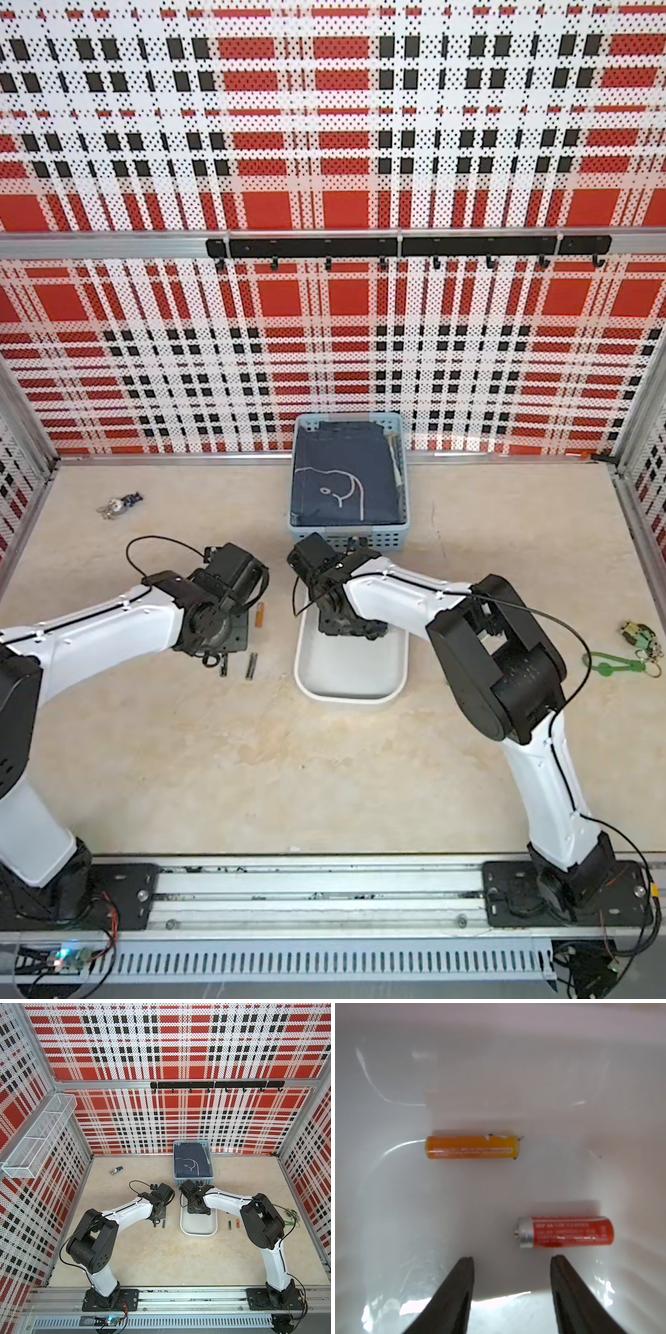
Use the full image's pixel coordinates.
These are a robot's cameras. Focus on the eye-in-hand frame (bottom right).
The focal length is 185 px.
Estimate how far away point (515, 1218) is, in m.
0.099
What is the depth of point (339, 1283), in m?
0.091
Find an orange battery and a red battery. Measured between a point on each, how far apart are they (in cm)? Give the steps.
Orange battery: at (471, 1148), depth ≈ 8.7 cm
Red battery: at (564, 1231), depth ≈ 9.3 cm
Offset across the image ≈ 6.0 cm
Depth offset = 9.3 - 8.7 = 0.6 cm
Total distance = sqrt(offset across the image^2 + depth offset^2) = sqrt(6.0^2 + 0.6^2) = 6.0 cm
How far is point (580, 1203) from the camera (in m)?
0.102
